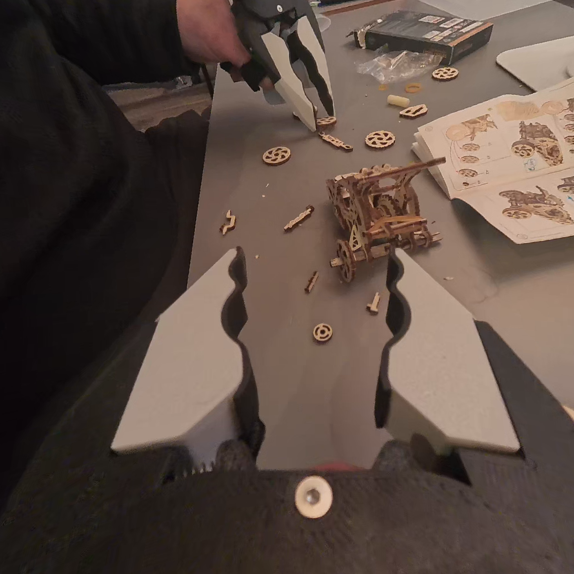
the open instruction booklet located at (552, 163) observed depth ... 0.250 m.
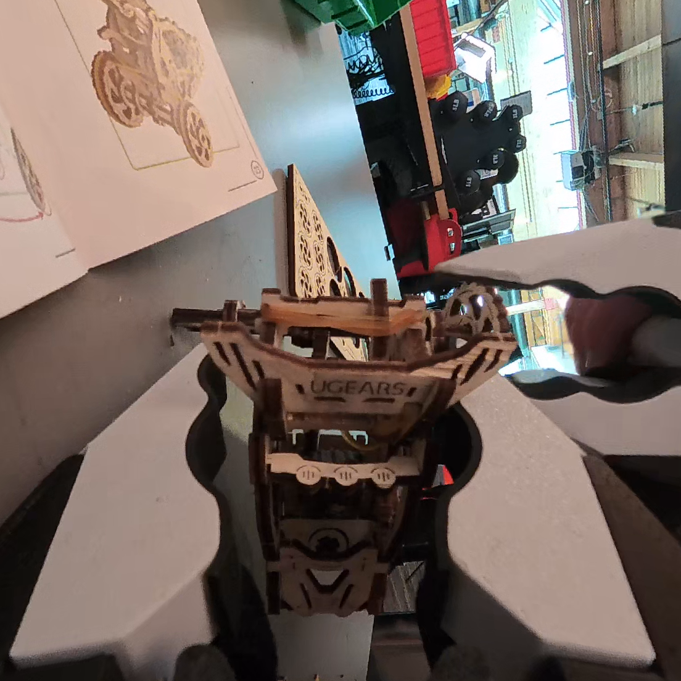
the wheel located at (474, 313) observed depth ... 0.123 m.
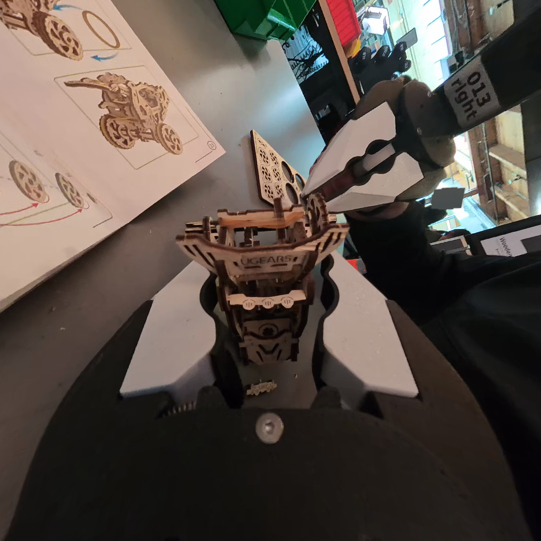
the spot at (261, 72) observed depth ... 0.355 m.
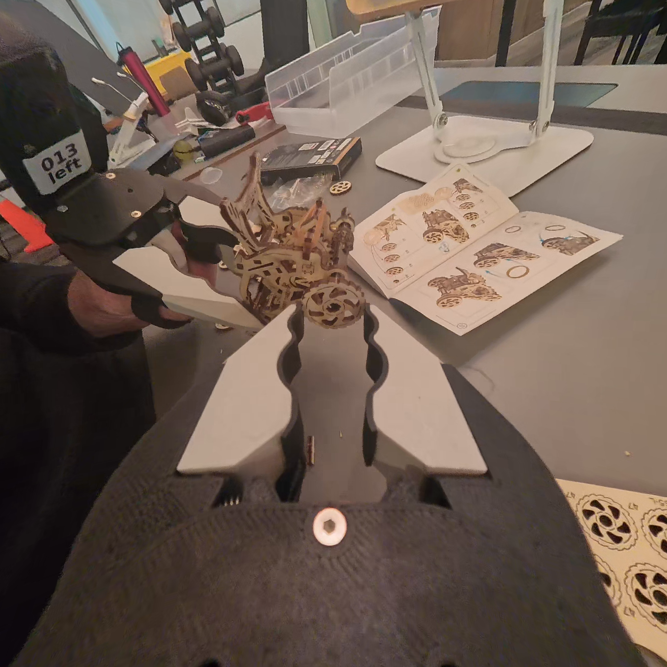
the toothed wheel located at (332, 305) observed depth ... 0.142 m.
